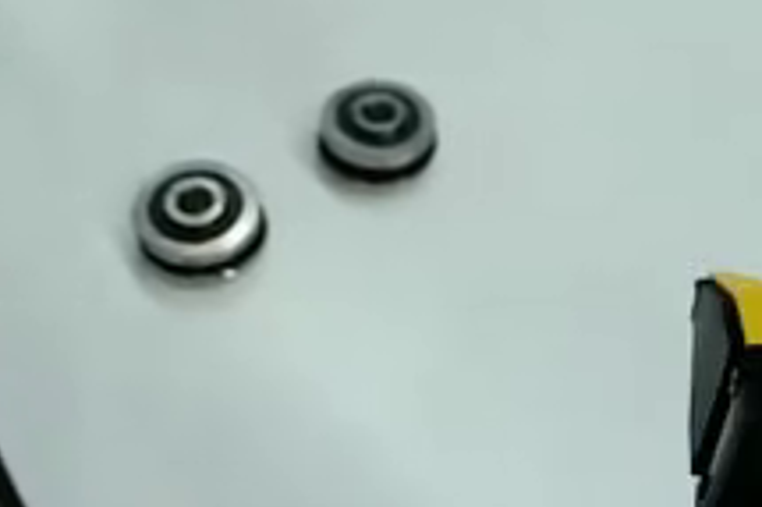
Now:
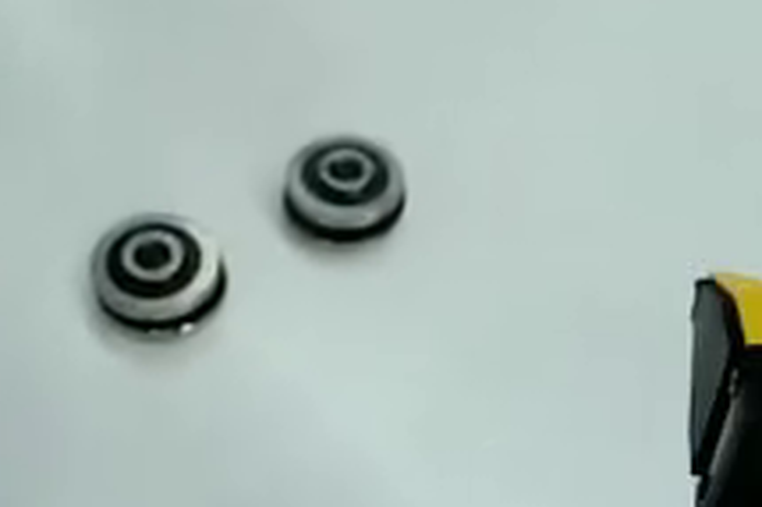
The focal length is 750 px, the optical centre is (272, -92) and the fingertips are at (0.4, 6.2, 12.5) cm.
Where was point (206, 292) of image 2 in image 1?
[247, 236]
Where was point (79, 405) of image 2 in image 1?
[124, 352]
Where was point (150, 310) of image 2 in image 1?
[193, 255]
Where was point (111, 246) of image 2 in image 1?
[152, 193]
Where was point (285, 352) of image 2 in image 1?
[325, 297]
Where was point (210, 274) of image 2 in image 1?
[251, 219]
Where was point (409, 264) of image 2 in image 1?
[442, 205]
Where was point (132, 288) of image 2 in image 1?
[175, 234]
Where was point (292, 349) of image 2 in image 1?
[332, 293]
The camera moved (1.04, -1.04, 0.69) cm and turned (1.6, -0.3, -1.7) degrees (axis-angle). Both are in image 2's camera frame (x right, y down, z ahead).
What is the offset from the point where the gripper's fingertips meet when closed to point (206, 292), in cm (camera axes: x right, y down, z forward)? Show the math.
Same point in image 1: (247, 236)
Lens distortion: too large to triangulate
Estimated depth ≈ 21.0 cm
Right of the camera ≈ -2.1 cm
Down from the camera ≈ 11.9 cm
From the fingertips = (right, down, depth) - fingertips = (-2.1, 11.9, 21.0) - (0.4, 6.2, 12.5) = (-2.5, 5.7, 8.5) cm
Between the fingers? no
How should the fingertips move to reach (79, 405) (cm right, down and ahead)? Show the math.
Same point in image 1: (124, 352)
Lens distortion: too large to triangulate
Estimated depth ≈ 18.4 cm
Right of the camera ≈ -5.8 cm
Down from the camera ≈ 14.9 cm
From the fingertips = (right, down, depth) - fingertips = (-5.8, 14.9, 18.4) - (0.4, 6.2, 12.5) = (-6.2, 8.7, 5.9) cm
Between the fingers? no
